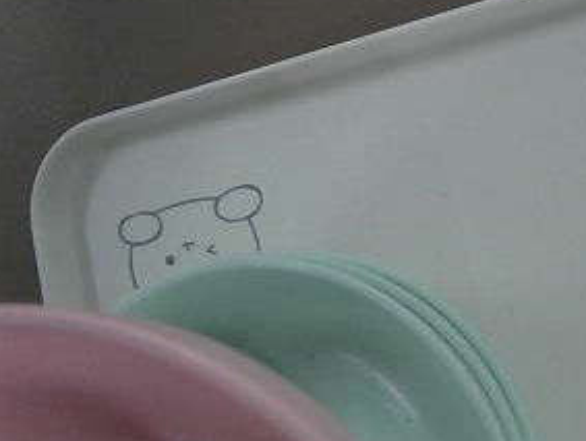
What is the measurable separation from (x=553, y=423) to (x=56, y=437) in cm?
15.1

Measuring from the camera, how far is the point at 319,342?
1.033 ft

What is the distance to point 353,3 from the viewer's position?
327 millimetres

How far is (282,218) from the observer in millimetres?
335

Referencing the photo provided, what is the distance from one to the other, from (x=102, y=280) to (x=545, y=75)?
0.587 ft

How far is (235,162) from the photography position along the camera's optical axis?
0.34 m

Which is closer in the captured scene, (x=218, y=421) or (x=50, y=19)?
(x=218, y=421)

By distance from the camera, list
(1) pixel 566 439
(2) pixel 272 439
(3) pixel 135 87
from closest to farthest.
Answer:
(2) pixel 272 439 → (1) pixel 566 439 → (3) pixel 135 87

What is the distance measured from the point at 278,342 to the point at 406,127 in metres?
0.08

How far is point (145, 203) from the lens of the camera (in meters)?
0.36

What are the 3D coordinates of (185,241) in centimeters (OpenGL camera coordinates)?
(-3.8, -0.7, -35.1)

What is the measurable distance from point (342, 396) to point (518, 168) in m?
0.09

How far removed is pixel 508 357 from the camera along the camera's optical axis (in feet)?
0.99

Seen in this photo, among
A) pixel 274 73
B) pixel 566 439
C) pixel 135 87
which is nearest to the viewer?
pixel 566 439

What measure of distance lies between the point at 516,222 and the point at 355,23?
0.09m

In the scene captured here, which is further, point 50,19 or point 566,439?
point 50,19

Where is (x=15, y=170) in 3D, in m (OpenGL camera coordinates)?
(-0.107, 0.020, -0.385)

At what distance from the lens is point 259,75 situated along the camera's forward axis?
33.4 centimetres

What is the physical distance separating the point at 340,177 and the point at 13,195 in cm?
13.8

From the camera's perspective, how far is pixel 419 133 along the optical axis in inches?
12.39

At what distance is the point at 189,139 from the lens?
1.152 feet

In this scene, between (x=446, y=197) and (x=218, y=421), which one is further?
(x=446, y=197)

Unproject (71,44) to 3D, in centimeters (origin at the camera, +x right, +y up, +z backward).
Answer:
(-8.4, 6.8, -37.5)
